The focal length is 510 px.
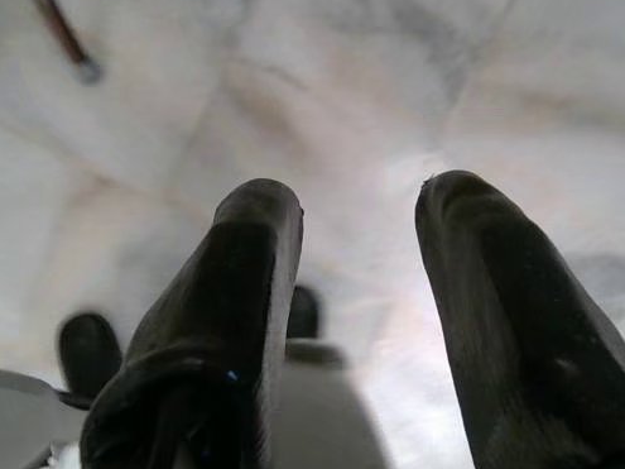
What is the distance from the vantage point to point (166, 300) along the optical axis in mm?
75

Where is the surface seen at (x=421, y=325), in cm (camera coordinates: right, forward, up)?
(14.0, 64.4, -11.7)

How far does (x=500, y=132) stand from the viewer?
639 mm

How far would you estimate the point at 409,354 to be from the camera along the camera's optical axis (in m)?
0.643

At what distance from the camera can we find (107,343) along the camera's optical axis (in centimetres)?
66.1

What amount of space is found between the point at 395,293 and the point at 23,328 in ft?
1.581

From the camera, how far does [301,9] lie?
64.9 centimetres

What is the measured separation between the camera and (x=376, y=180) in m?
0.647

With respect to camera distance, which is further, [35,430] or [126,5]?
[126,5]

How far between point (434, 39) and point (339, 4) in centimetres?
12.9

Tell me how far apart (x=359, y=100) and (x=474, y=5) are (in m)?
0.188

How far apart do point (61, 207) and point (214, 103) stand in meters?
0.236

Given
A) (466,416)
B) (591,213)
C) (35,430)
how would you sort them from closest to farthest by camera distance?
(466,416), (35,430), (591,213)

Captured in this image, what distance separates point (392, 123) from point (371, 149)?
42 millimetres

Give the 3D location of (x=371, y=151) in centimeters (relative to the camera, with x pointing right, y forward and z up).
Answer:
(7.7, 64.8, 10.5)

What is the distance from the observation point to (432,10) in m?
0.640

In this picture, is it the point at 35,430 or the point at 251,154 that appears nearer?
the point at 35,430

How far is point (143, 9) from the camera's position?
0.659m

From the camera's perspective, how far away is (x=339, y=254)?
652 mm

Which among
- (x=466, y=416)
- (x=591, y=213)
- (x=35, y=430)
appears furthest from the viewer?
(x=591, y=213)

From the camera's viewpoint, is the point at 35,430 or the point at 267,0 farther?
the point at 267,0

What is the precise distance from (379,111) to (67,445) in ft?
1.620

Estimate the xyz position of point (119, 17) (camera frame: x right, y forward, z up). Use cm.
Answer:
(-24.2, 66.0, 27.3)
